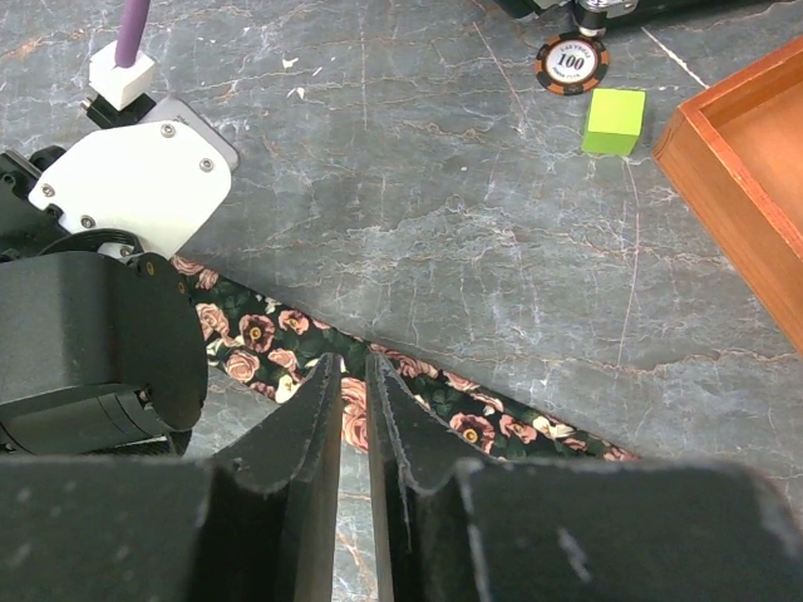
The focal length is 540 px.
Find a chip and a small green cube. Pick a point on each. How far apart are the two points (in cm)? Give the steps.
Chip: pixel (574, 55), depth ≈ 30.9 cm
Small green cube: pixel (617, 105), depth ≈ 27.6 cm
Difference in the image plane ≈ 4.2 cm
Depth difference = 30.9 − 27.6 = 3.3 cm
Distance = √(difference in the image plane² + depth difference²) = √(4.2² + 3.3²) = 5.3 cm
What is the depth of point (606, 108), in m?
0.277
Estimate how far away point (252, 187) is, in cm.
34.9
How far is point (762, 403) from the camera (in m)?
0.254
